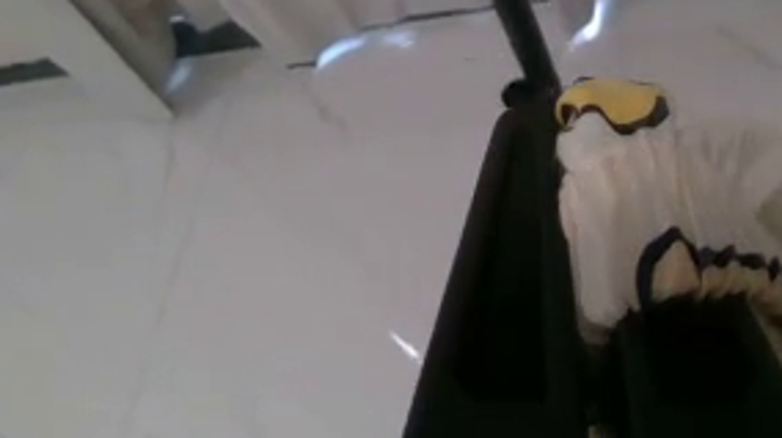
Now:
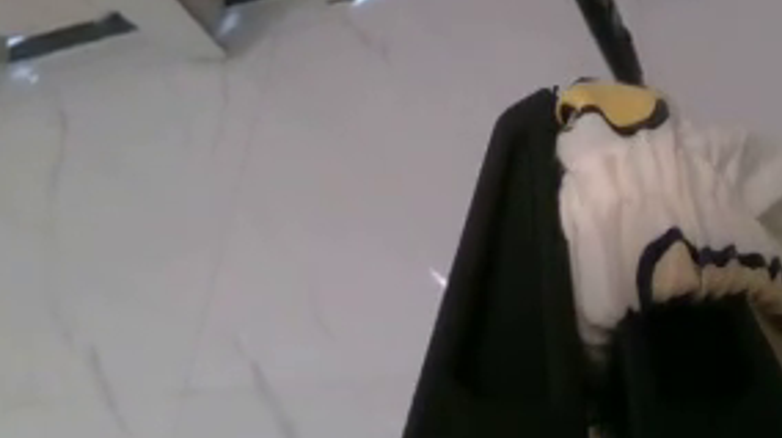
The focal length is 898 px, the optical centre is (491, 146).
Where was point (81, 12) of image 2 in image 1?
[17, 54]
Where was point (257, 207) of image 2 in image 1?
[194, 295]
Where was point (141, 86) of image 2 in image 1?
[79, 138]
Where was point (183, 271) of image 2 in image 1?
[108, 360]
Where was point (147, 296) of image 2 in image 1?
[67, 385]
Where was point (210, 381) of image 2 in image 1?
out of view
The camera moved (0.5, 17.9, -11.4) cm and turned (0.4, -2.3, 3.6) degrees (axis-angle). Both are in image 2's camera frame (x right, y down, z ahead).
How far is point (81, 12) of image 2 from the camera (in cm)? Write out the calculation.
Match in image 1: (17, 54)
Lens distortion: small
With the camera's turn undone = (17, 54) rotated by (-0.4, 2.3, -3.6) degrees = (58, 90)
Shift in y = 90 - 12 = 78 px
Pixels from centre = 90 - 146 = -56 px
Depth = (focal length × move down - pixels from centre × move ahead) / shift = (898 × 17.9 - (-56) × (-11.4)) / 78 = (16074.2 - 638.4) / 78 = 15435.8 / 78 = 197.9 cm
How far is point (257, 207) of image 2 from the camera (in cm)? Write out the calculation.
Match in image 1: (194, 295)
Lens distortion: small
With the camera's turn undone = (194, 295) rotated by (-0.4, 2.3, -3.6) degrees = (243, 317)
Shift in y = 317 - 207 = 110 px
Pixels from centre = 317 - 146 = 171 px
Depth = (focal length × move down - pixels from centre × move ahead) / shift = (898 × 17.9 - 171 × (-11.4)) / 110 = (16074.2 - (-1949.4)) / 110 = 18023.6 / 110 = 163.9 cm
